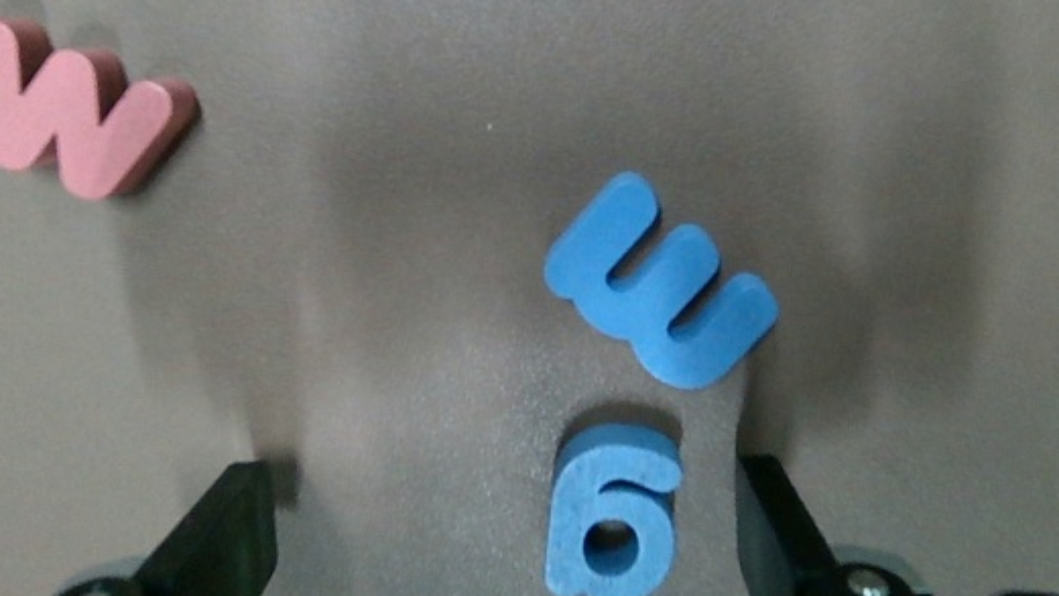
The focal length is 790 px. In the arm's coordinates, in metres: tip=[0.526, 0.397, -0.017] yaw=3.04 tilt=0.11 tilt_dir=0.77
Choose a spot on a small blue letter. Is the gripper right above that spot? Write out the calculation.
Small blue letter: at (616, 472)
Spot straight below the gripper: (507, 468)
Gap right in the image ~ 0.022 m
Gap up in the image ~ 0.012 m
Image right, in the arm's axes = (cos(yaw), sin(yaw)) = (cos(3.04), sin(3.04)) = (-0.995, 0.101)
Image up, in the arm's axes = (-sin(yaw), cos(yaw)) = (-0.101, -0.995)
Move = gap right * image right + gap up * image up = 0.022 * (-0.995, 0.101) + 0.012 * (-0.101, -0.995) = (-0.023, -0.010) m
Target = tip + move = (0.526, 0.397) + (-0.023, -0.010) = (0.503, 0.387) m
Length of the move = sqrt((-0.023)**2 + (-0.010)**2) = 0.025 m
Lined up (within 0.02 m)? 0.025 >= 0.02, so no
